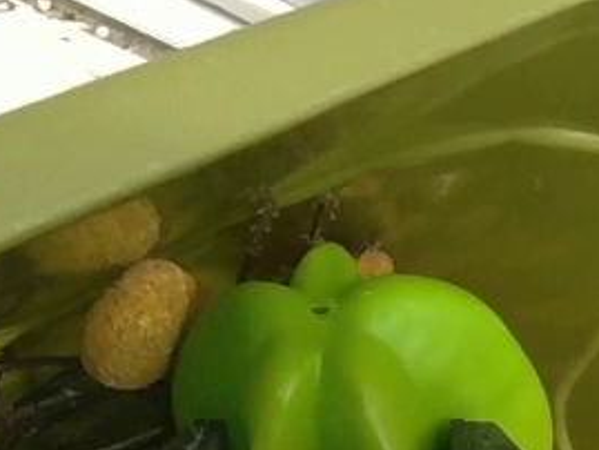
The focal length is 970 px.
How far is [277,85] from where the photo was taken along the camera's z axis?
0.264 feet

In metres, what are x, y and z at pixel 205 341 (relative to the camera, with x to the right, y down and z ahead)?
(-0.014, 0.017, 0.144)

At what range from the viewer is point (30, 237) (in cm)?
6.9

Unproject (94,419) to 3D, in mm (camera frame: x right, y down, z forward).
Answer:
(-38, 37, 184)

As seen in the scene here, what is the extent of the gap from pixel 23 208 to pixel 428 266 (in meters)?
0.141

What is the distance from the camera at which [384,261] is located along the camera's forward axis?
18.6 cm

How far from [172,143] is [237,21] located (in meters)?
0.206

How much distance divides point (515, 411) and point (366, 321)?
0.029 metres

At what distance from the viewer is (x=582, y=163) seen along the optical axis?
0.509ft

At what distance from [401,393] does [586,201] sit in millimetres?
56

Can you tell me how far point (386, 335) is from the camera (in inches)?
5.31

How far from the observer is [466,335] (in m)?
0.141

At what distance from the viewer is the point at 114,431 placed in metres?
0.186

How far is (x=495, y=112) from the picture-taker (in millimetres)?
139

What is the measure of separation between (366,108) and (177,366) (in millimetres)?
73

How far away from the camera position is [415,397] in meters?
0.133

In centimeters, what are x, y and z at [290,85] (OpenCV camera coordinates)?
(-0.1, -1.1, 8.1)
